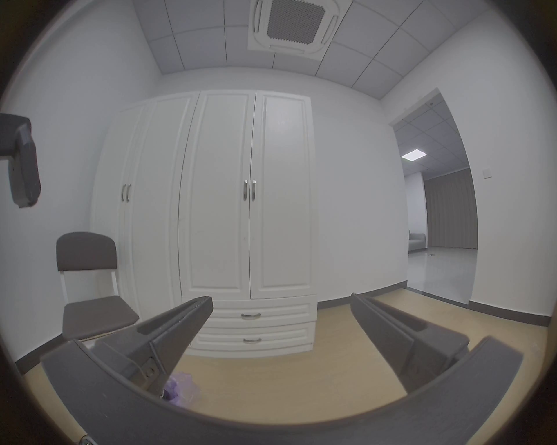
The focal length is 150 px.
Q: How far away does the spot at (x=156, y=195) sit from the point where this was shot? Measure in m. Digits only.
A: 0.71
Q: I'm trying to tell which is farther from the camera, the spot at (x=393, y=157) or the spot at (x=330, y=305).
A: spot at (x=393, y=157)
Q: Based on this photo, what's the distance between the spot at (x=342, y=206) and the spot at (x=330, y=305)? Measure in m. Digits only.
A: 1.06
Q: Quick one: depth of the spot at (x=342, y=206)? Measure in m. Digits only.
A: 1.51
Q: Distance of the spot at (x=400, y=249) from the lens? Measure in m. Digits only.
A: 1.66
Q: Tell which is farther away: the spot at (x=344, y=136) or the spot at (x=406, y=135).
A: spot at (x=406, y=135)
